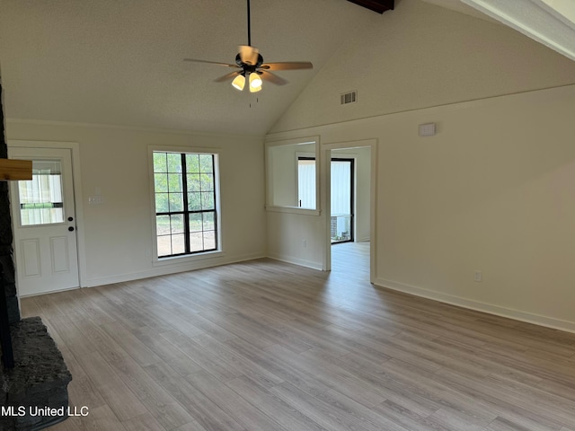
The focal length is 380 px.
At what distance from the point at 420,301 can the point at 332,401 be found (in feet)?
8.32

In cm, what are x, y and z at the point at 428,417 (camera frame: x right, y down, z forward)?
(93, 133, 250)

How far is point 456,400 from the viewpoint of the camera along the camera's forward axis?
105 inches

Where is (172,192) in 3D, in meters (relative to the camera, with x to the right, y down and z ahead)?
(-1.98, -0.39, 6.51)

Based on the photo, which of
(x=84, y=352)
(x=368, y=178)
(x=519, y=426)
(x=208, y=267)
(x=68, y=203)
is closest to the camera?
(x=519, y=426)

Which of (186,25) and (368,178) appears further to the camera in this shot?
(368,178)

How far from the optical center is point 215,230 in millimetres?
7098

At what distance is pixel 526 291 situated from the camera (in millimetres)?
4074

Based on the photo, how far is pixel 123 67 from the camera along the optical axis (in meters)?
4.65

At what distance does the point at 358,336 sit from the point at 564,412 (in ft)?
5.56

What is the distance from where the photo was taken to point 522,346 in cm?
350

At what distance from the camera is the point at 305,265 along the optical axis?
6.81 metres

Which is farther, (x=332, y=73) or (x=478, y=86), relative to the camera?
(x=332, y=73)

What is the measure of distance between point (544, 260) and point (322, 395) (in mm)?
2805

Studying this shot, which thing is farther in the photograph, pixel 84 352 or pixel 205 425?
pixel 84 352

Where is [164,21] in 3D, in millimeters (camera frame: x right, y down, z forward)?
(-1344, -2121, 4152)

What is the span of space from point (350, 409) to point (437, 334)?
5.26 feet

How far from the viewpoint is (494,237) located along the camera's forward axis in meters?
4.27

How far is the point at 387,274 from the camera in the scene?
17.7 feet

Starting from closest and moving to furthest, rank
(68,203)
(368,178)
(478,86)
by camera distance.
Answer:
(478,86)
(68,203)
(368,178)

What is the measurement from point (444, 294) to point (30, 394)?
14.1ft

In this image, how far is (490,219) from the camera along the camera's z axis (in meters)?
4.29

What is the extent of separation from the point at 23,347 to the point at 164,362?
1.15 m
